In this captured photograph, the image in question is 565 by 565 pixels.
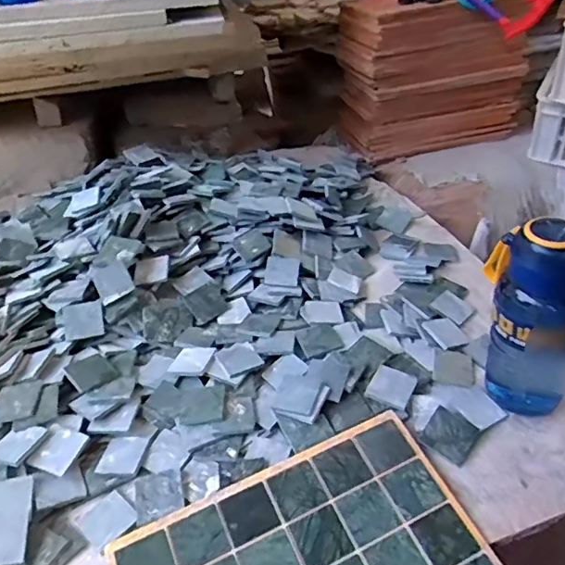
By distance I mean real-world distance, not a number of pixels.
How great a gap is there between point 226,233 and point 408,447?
442 millimetres

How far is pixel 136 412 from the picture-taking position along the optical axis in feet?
2.150

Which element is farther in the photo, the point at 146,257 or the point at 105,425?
the point at 146,257

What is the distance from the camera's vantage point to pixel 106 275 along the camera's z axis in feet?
2.501

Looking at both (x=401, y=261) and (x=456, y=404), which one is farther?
(x=401, y=261)

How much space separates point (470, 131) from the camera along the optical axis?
4.287 feet

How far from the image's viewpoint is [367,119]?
1253 millimetres

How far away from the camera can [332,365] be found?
0.653m

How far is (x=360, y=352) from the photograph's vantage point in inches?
26.97

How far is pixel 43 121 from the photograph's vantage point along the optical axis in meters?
1.152

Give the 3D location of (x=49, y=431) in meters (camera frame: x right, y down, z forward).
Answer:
(-0.264, 0.168, 0.626)

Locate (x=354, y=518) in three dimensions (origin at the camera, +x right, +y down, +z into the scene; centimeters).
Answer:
(7.0, 22.7, 53.0)

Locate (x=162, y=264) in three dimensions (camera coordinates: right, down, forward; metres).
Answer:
(-0.176, -0.027, 0.798)

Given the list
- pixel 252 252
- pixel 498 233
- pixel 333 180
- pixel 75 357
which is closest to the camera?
pixel 75 357

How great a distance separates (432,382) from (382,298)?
15.3 centimetres

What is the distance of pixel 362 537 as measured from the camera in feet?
1.698

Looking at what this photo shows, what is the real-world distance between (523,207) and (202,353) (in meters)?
0.837

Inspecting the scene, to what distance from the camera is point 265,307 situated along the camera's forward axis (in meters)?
0.777

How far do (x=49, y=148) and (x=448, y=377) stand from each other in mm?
955

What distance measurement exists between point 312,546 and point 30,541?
281mm

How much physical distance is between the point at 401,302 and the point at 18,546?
0.522 meters

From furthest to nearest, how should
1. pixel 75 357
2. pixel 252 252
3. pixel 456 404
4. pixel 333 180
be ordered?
pixel 333 180, pixel 252 252, pixel 75 357, pixel 456 404

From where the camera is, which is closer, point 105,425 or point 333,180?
point 105,425
